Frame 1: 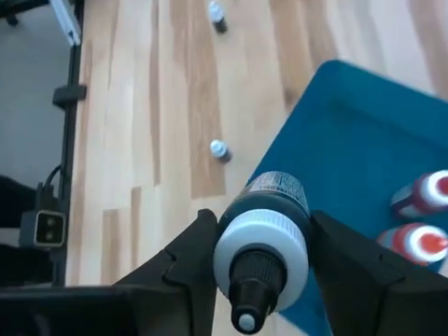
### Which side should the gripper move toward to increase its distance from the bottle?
left

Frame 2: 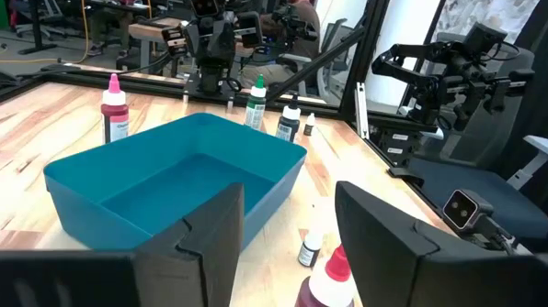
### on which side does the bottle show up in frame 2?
left

